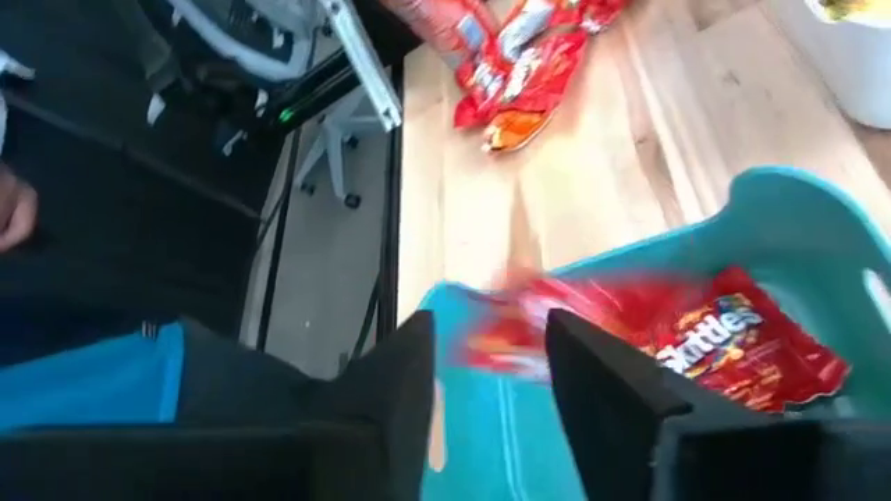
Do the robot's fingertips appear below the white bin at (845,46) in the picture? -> yes
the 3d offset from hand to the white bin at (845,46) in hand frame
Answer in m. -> right: 0.164m; up: 0.071m; forward: 0.124m
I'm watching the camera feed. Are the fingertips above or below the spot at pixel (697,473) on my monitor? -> above
